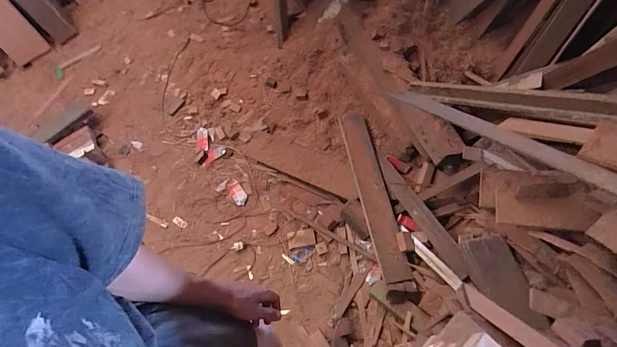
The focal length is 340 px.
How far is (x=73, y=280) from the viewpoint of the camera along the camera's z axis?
27.6cm

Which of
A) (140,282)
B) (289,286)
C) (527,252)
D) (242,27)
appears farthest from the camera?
(242,27)

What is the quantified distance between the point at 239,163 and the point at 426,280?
972 mm

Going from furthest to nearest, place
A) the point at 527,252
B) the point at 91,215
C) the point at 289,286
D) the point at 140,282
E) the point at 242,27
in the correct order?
the point at 242,27, the point at 289,286, the point at 527,252, the point at 140,282, the point at 91,215

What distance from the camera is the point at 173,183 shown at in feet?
5.454

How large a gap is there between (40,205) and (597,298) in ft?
3.028

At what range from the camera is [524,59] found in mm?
1486

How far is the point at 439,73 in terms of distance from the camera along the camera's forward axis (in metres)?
1.553

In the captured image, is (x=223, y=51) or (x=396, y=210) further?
(x=223, y=51)

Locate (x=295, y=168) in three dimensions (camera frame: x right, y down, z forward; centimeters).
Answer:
(-6.3, -2.4, 160.8)

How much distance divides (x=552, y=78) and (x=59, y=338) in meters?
1.343

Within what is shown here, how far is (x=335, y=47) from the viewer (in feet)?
5.774

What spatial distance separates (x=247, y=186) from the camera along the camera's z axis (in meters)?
1.621

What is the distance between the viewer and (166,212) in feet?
5.166

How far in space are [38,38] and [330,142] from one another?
6.259 feet

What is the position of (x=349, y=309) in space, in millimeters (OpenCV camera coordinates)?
(157, 527, 1333)

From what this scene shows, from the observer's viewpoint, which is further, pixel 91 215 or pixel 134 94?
pixel 134 94

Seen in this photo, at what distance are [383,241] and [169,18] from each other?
1.774 m

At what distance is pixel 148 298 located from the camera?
44.2 cm

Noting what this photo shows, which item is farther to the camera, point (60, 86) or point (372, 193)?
point (60, 86)

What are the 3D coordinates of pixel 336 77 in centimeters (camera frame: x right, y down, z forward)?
(14.7, -49.8, 178.6)

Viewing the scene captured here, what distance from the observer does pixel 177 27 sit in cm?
202.1

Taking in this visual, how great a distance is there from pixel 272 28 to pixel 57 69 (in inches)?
52.10
